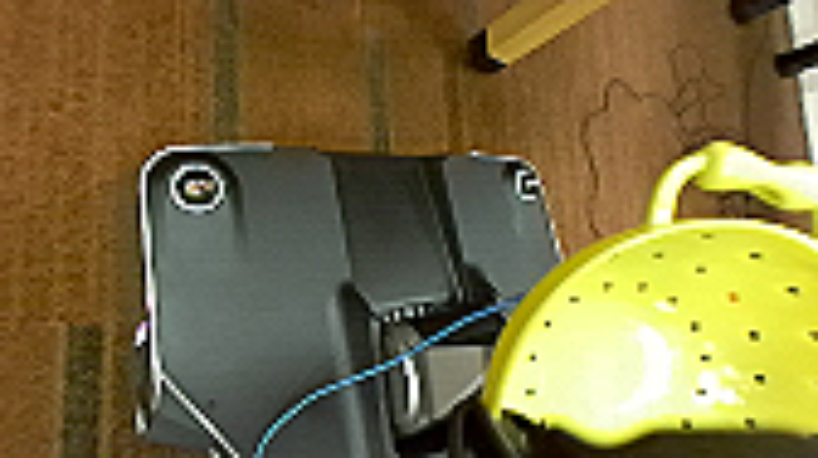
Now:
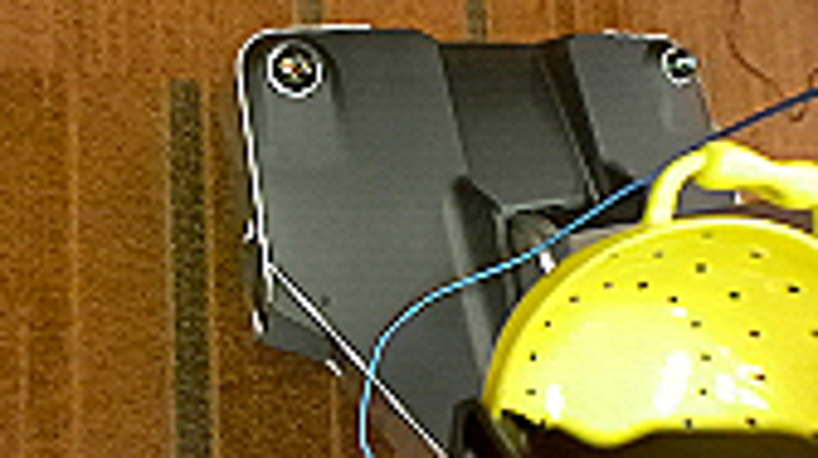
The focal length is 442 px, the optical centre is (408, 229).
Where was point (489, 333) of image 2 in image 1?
[361, 430]
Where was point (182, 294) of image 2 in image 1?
[52, 380]
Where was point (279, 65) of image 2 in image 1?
[183, 184]
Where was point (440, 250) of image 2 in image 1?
[323, 351]
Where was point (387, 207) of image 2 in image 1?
[276, 311]
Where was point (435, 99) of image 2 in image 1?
[326, 213]
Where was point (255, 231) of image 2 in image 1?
[146, 338]
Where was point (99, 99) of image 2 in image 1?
out of view
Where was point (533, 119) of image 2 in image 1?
[411, 225]
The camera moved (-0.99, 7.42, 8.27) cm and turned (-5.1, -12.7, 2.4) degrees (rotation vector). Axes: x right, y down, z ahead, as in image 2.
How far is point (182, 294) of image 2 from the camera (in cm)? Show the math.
In image 1: (52, 380)
Lens distortion: small
Corrected for the turn = (52, 380) rotated by (5.1, 12.7, -2.4) degrees = (202, 331)
Disparity in y = 331 - 294 = 37 px
Pixels from centre = 331 - 229 = 102 px
Depth = (focal length × move down - pixels from centre × move ahead) / disparity = (442 × 7.42 - 102 × 8.27) / 37 = (3279.64 - 843.54) / 37 = 2436.1 / 37 = 65.8 cm
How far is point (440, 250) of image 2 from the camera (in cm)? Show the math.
In image 1: (323, 351)
Lens distortion: small
Corrected for the turn = (323, 351) rotated by (5.1, 12.7, -2.4) degrees = (427, 309)
Disparity in y = 309 - 250 = 59 px
Pixels from centre = 309 - 229 = 80 px
Depth = (focal length × move down - pixels from centre × move ahead) / disparity = (442 × 7.42 - 80 × 8.27) / 59 = (3279.64 - 661.6) / 59 = 2618.04 / 59 = 44.4 cm
